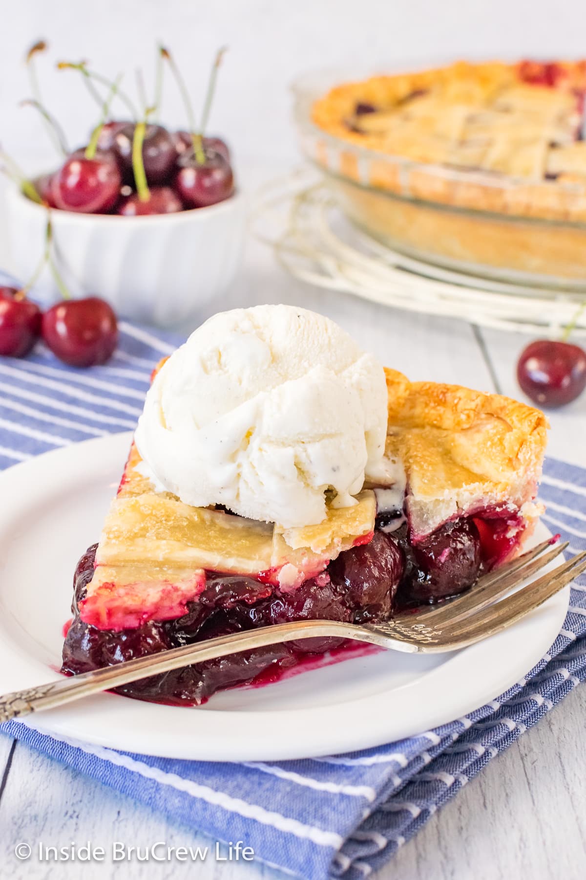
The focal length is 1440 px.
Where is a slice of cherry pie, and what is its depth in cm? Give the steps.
Pixel: (319, 563)
Edges: (66, 641), (540, 457)
Span in pixels = √((540 − 66)² + (641 − 457)²) = 508 px
Actual span ≈ 12.7 cm
Distance = focal length × actual span / span in pixels = 1440 × 12.7 / 508 = 36.0 cm
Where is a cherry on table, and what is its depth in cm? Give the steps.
Pixel: (81, 331)
Edges: (42, 324), (117, 338)
Span in pixels = √((117 − 42)² + (338 − 324)²) = 76 px
Actual span ≈ 2.8 cm
Distance = focal length × actual span / span in pixels = 1440 × 2.8 / 76 = 53.1 cm
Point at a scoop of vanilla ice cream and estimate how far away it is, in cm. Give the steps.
Pixel: (265, 416)
Edges: (137, 432), (385, 402)
Span in pixels = √((385 − 137)² + (432 − 402)²) = 250 px
Actual span ≈ 6.3 cm
Distance = focal length × actual span / span in pixels = 1440 × 6.3 / 250 = 36.3 cm
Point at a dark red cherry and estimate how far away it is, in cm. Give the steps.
Pixel: (370, 575)
Edges: (358, 620), (380, 532)
Span in pixels = √((380 − 358)² + (620 − 532)²) = 91 px
Actual span ≈ 2.3 cm
Distance = focal length × actual span / span in pixels = 1440 × 2.3 / 91 = 36.4 cm
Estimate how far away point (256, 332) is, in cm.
36.8
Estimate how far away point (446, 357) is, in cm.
56.5
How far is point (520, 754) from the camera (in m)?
0.34
